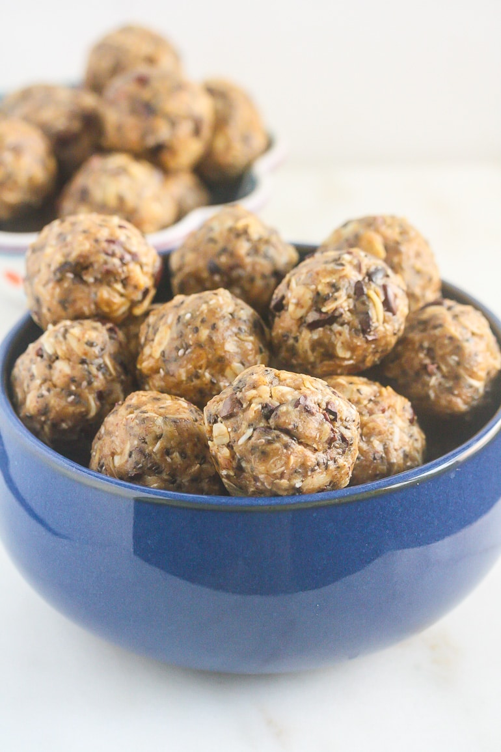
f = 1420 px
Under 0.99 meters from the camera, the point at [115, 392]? yes
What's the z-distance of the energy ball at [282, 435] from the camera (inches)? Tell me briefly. Looking through the camera, the energy ball at [282, 435] is about 13.7 inches away.
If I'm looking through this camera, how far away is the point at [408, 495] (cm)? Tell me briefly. In this image, the depth of the point at [408, 495] is roughly 34.9 centimeters.
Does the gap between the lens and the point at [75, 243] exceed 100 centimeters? no
